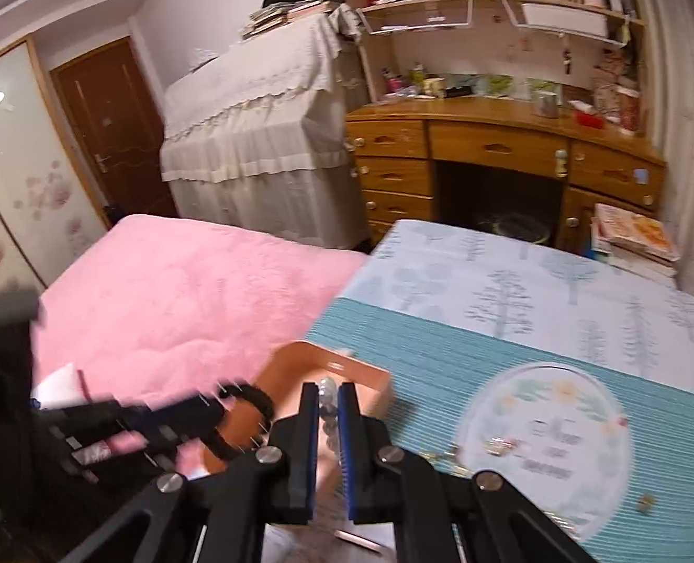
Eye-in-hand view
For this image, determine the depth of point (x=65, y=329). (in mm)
Roughly 853 mm.
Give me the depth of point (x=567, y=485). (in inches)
That's 7.8 in.
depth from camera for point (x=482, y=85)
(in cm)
It's roughly 120.0 cm from the lens.
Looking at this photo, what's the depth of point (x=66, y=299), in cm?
Close to 103.5 cm.
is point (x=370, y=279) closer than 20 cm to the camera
no
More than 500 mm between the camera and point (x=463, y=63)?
yes
